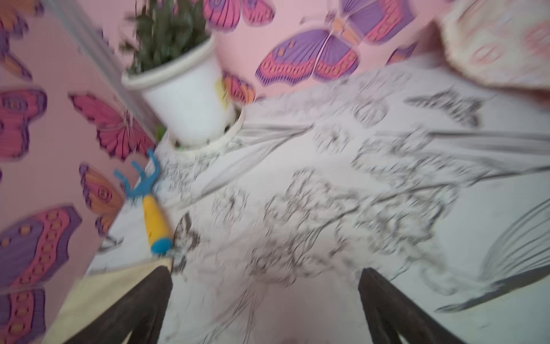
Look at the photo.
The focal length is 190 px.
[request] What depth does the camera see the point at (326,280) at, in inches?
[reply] 7
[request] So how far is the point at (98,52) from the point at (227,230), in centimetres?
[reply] 45
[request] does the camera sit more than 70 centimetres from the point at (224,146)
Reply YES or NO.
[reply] NO
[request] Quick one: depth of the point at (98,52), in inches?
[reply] 16
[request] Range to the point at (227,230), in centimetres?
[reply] 24
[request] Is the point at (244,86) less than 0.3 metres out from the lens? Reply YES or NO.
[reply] NO
